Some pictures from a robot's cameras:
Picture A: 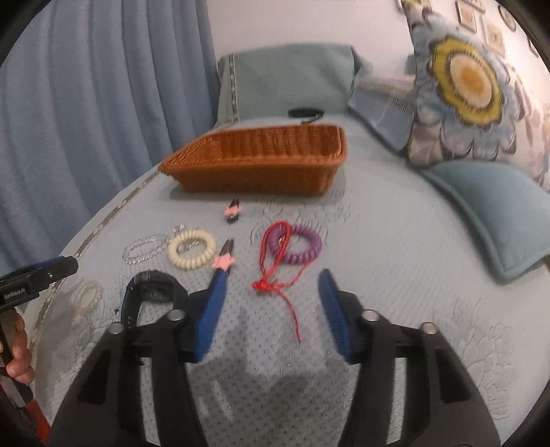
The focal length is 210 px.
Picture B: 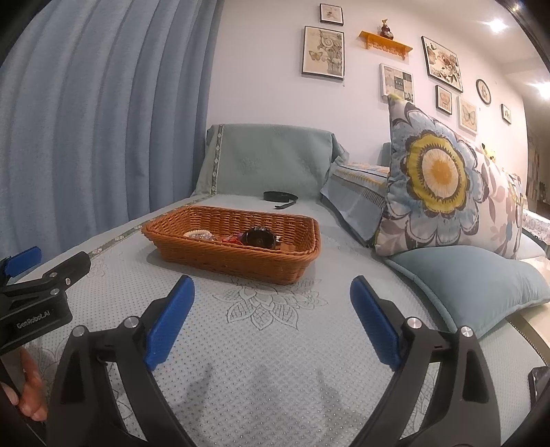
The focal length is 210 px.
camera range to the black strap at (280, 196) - 111.2 cm
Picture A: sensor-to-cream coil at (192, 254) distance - 22.6 cm
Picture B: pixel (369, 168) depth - 76.3 cm
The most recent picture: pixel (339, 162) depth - 116.0 cm
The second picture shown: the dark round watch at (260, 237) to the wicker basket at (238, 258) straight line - 7.7 cm
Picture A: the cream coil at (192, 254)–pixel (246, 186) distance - 12.6 cm
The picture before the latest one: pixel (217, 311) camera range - 9.0 cm
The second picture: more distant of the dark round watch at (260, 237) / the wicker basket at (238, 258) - The dark round watch
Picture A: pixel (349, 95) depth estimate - 93.7 cm
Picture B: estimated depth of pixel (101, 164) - 54.3 cm
